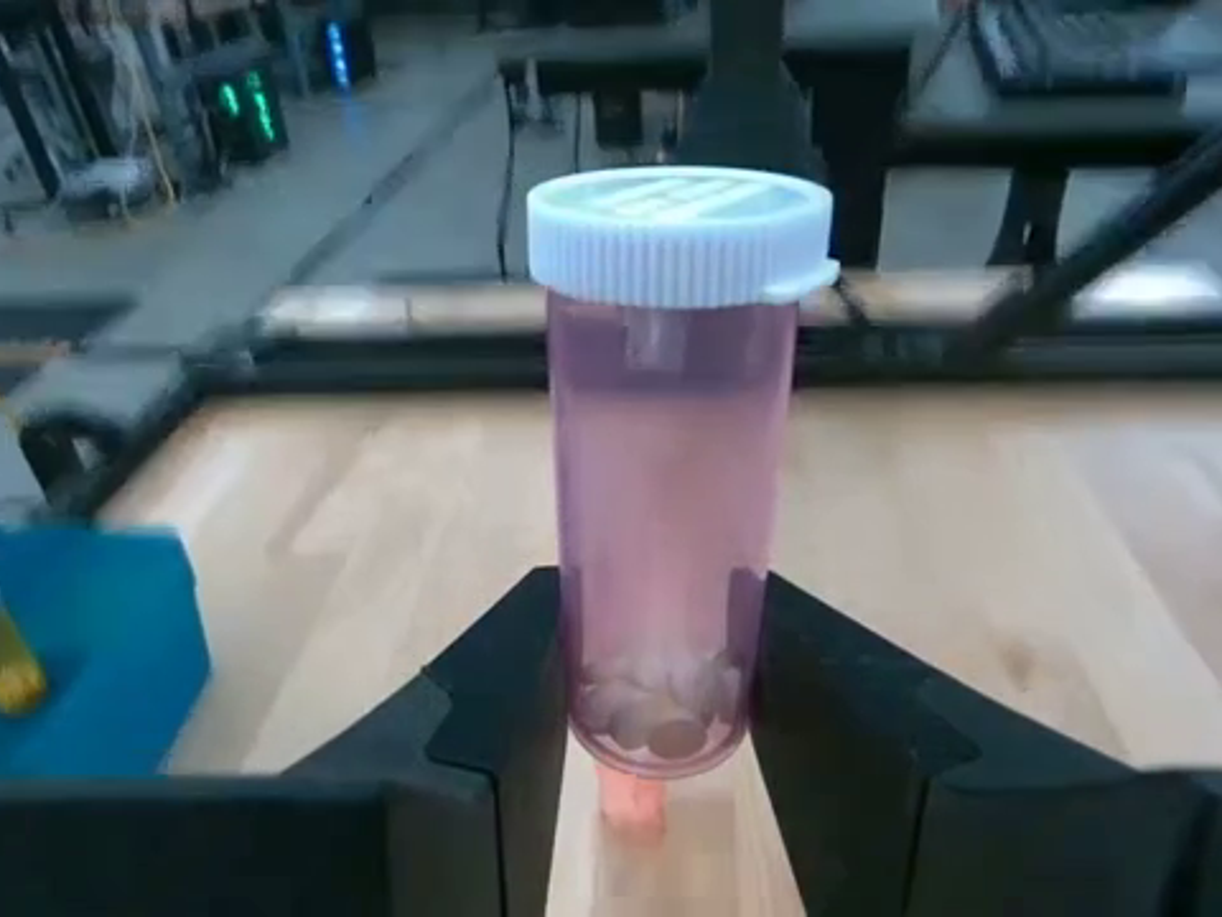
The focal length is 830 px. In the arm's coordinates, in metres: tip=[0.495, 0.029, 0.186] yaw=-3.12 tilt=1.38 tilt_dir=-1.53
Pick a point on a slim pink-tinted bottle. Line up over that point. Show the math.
Slim pink-tinted bottle: pixel (681, 263)
Spot straight below the gripper: (657, 609)
Error right in the picture ≈ 0.002 m
Error up in the picture ≈ -0.022 m (as if seen from straight overhead; perspective puts the point's pixel above the landing spot)
Picture right, in the arm's axes = (cos(yaw), sin(yaw)) = (cos(-3.12), sin(-3.12)) = (-1.000, -0.022)
Picture up, in the arm's axes = (-sin(yaw), cos(yaw)) = (0.022, -1.000)
Move = error right × picture right + error up × picture up = 0.002 × (-1.000, -0.022) + (-0.022) × (0.022, -1.000) = (-0.002, 0.022) m
Target = tip + move = (0.495, 0.029) + (-0.002, 0.022) = (0.493, 0.051) m
Length of the move = √((-0.002)² + 0.022²) = 0.022 m
Lined up before moving (within 0.02 m)? 0.022 ≥ 0.02, so no
